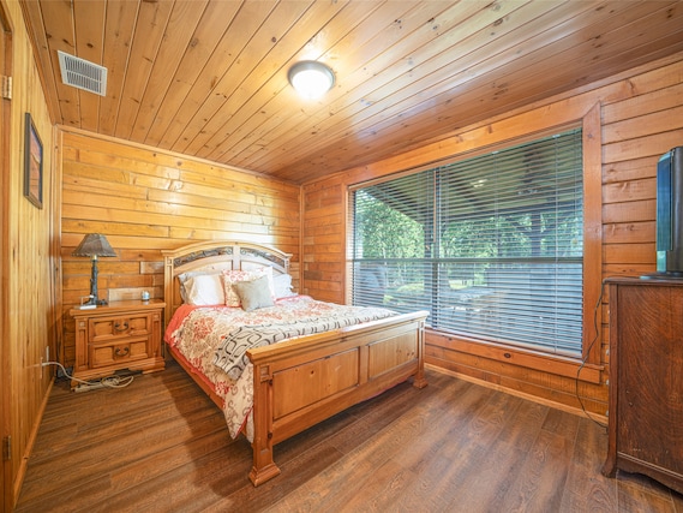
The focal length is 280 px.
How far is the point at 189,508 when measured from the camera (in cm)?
129

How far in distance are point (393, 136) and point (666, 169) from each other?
1971 mm

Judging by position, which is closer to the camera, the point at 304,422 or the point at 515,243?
the point at 304,422

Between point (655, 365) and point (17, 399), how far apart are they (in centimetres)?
320

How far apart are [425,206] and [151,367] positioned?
3239mm

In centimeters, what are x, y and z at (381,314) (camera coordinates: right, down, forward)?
(34, 50, 247)

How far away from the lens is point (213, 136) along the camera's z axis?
2892 millimetres

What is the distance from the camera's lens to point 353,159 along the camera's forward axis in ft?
11.6

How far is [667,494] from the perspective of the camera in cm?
142

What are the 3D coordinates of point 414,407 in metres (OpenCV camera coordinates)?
(0.56, 1.16, 2.19)

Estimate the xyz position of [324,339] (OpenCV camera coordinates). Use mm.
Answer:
(-105, 512, 1759)

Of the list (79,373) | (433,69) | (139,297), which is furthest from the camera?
(139,297)

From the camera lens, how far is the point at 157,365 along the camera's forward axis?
2.81 meters

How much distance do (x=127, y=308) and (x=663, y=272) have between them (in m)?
3.92

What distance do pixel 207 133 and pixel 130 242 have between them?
1.42 m

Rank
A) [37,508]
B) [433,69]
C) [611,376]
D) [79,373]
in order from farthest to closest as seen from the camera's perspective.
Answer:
[79,373] → [433,69] → [611,376] → [37,508]

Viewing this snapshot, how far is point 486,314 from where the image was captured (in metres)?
2.65

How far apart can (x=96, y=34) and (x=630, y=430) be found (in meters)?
3.64

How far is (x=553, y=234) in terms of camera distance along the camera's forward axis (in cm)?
229

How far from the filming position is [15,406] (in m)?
1.34

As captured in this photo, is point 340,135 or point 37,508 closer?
point 37,508

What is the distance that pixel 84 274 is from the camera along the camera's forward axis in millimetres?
2791

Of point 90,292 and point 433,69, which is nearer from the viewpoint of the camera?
point 433,69
